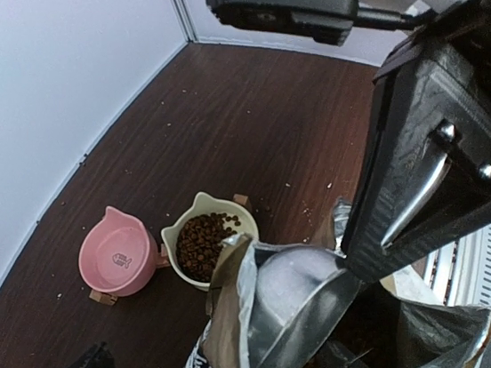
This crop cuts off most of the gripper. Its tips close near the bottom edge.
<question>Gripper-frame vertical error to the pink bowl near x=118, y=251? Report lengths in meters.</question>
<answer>down by 0.172 m</answer>
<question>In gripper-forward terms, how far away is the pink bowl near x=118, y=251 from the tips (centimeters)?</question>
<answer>33.0 cm</answer>
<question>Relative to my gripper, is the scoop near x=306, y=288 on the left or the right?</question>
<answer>right</answer>
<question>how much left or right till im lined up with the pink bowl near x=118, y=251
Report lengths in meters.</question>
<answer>left by 0.160 m</answer>
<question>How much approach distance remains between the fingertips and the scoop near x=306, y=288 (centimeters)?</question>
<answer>2.6 cm</answer>
